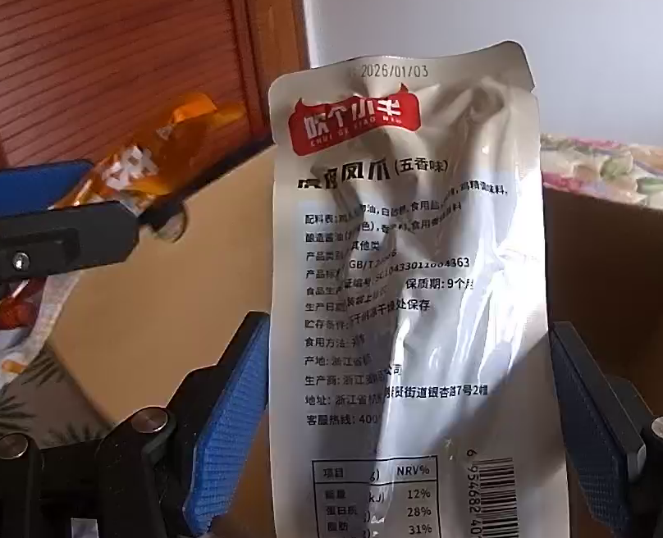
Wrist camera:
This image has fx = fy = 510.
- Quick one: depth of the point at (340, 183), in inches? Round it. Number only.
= 5
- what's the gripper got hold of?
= a shiny packet with chinese text
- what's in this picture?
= a close-up of the back of a pale, shiny food packet with chinese text, held up between black and blue gripper jaws.
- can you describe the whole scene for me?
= a shiny packet covered in chinese printing, with a nutrition table and barcode near the bottom, fills the middle of the view between two gripper fingers with blue pads. off to the left there's an orange packet by another black and blue gripper part. behind it all are a cardboard box, some reddish-brown slatted wood, a pale wall and bits of patterned fabric.
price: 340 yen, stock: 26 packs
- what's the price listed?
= the price is 340 yen.
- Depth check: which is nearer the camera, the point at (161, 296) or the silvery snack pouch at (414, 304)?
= silvery snack pouch at (414, 304)
